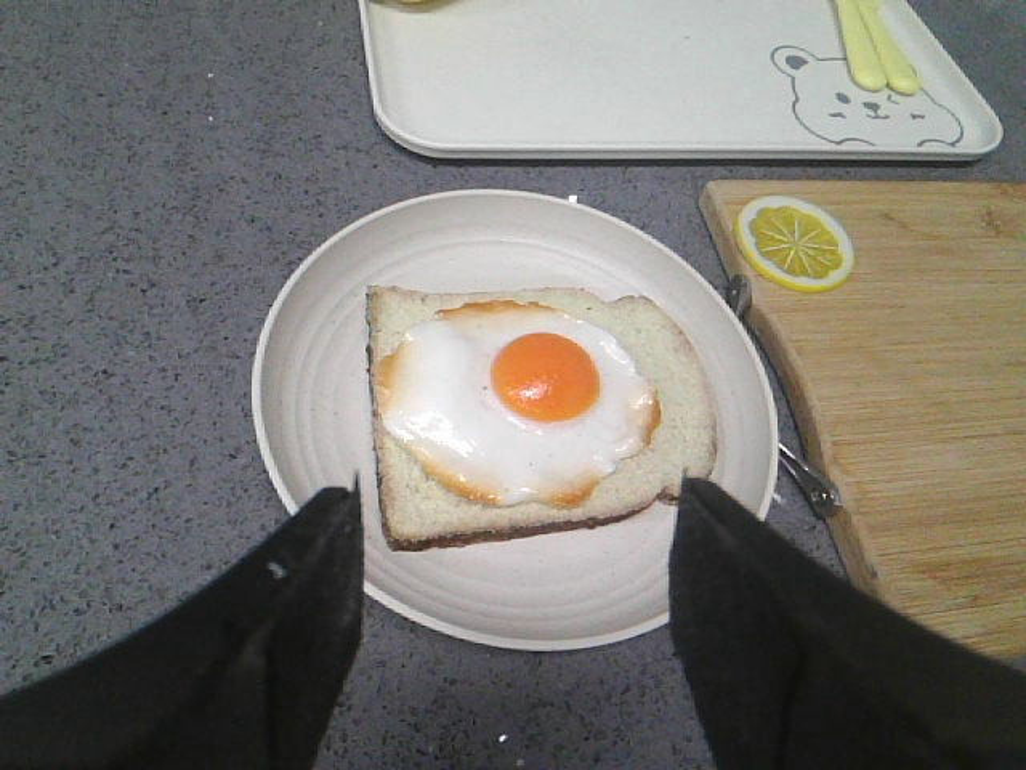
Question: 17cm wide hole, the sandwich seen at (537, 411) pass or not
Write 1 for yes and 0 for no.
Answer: 1

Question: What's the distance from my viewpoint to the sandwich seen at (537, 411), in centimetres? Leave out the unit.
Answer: 29.1

